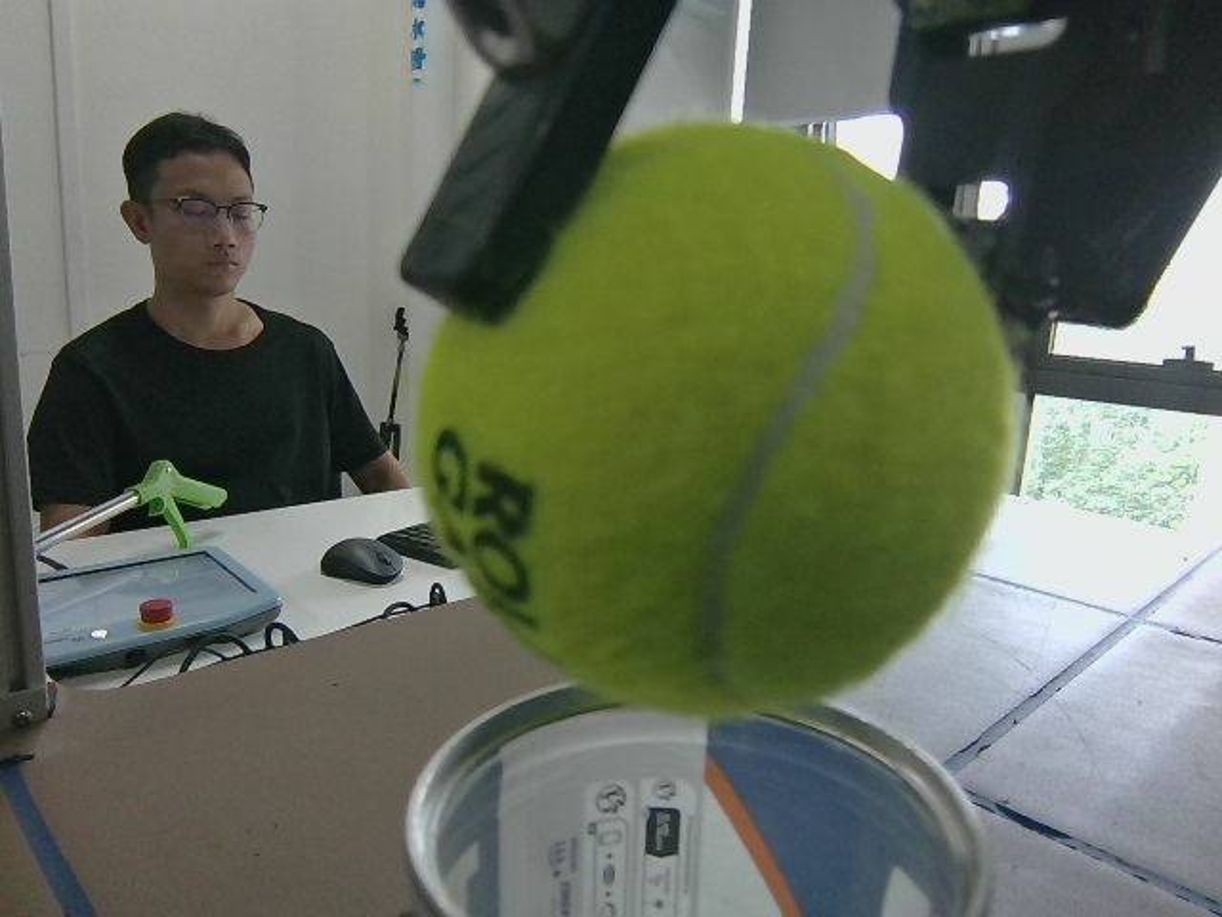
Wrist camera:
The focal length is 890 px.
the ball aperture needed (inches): 2.5
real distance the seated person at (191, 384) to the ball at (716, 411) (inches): 57.9
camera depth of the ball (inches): 3.2
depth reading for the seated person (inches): 54.6
